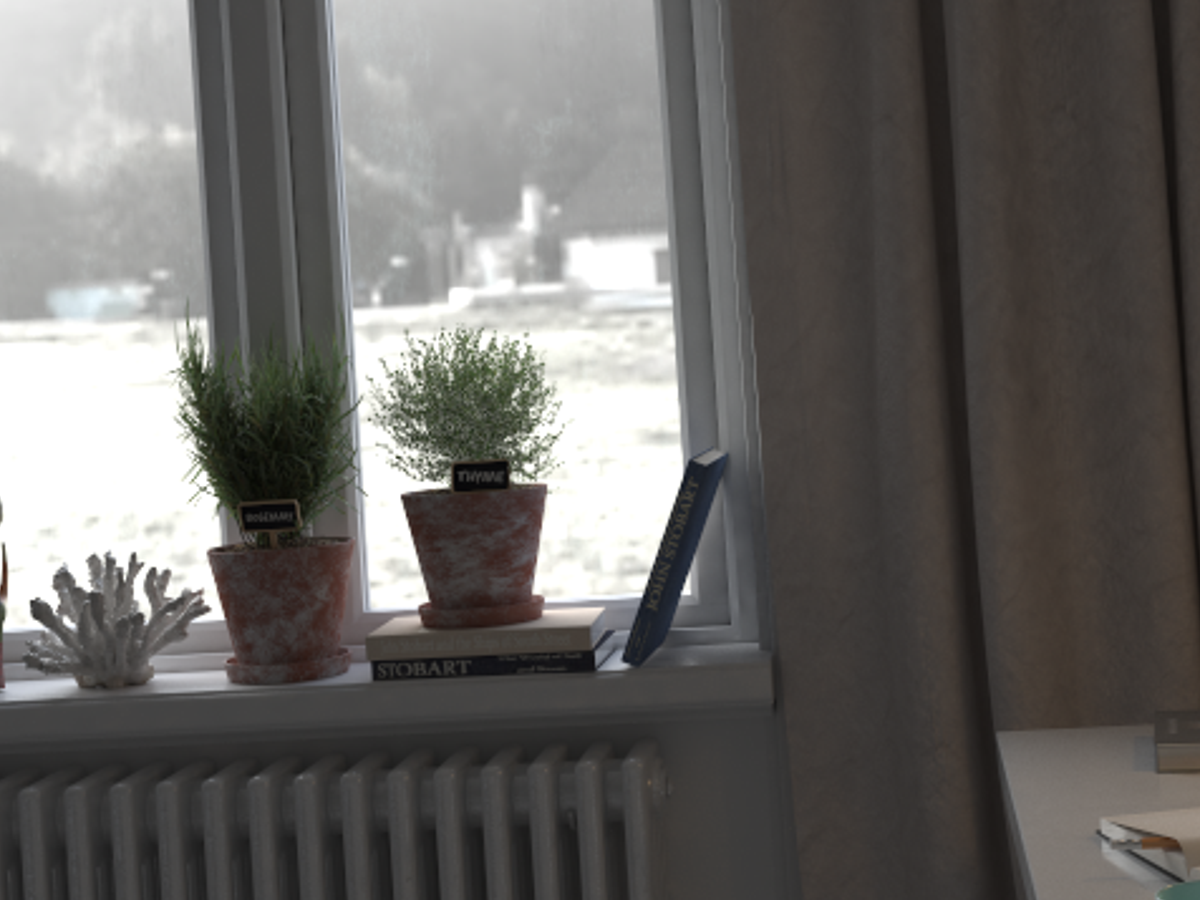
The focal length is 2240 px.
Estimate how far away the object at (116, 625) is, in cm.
237.4
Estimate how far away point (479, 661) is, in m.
2.34
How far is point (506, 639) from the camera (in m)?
2.34
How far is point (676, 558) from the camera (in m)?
2.28
